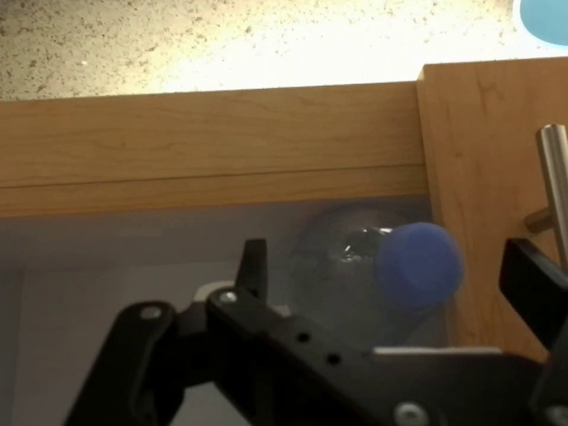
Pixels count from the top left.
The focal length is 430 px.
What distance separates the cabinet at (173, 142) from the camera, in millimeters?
240
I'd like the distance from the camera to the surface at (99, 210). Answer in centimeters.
23.6
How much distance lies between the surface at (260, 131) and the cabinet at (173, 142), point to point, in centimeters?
4.8
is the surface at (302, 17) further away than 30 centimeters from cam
Yes.
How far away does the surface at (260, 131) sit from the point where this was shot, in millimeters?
238
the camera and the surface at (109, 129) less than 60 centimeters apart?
Yes.
